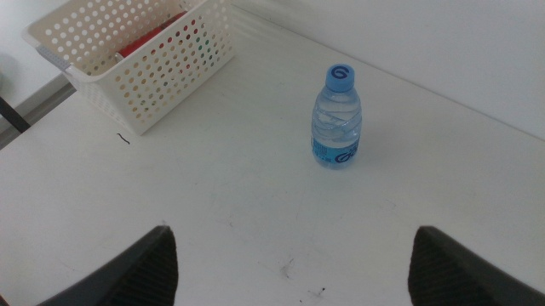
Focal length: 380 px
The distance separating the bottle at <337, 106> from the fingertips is 365 millimetres.
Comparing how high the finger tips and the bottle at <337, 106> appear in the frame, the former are lower.
